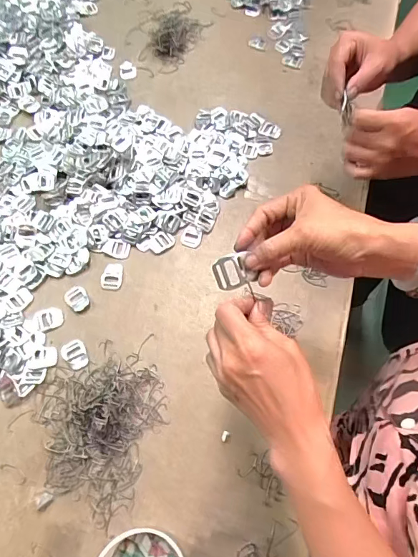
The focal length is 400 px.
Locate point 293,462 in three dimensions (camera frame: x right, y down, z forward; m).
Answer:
(0.061, 0.134, 0.292)

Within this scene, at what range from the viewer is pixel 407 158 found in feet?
1.45

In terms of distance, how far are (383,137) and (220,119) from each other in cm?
32.7

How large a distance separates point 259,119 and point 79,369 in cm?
49.7

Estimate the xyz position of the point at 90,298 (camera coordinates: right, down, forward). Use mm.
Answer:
(-171, 29, 580)

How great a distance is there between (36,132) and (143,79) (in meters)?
0.21

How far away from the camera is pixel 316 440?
0.963 ft

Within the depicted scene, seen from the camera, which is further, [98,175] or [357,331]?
[357,331]

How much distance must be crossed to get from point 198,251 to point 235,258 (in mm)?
262

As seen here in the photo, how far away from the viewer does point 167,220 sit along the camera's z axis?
61.8cm

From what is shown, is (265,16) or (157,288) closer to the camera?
(157,288)

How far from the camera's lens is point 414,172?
0.46 metres

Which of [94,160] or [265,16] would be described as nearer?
[94,160]

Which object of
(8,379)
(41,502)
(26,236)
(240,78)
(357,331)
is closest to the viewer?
(41,502)

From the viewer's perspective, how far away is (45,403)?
523mm

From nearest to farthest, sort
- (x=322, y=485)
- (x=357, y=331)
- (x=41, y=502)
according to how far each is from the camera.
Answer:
(x=322, y=485) < (x=41, y=502) < (x=357, y=331)

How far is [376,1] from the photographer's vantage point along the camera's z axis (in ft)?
2.67

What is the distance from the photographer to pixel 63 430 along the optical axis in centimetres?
51.1

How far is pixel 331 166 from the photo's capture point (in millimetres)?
660

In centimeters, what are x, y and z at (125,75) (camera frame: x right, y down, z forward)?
(-15.2, -37.0, 73.4)

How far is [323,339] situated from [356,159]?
0.24 metres

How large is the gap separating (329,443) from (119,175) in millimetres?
493

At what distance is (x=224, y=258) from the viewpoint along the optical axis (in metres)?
0.35
